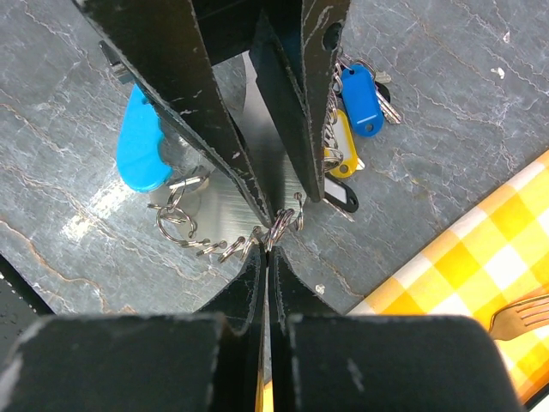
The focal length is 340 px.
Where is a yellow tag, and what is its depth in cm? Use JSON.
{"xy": [346, 169], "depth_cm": 22.9}
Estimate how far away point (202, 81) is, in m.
0.094
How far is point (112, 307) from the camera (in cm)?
22.8
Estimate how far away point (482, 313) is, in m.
0.240
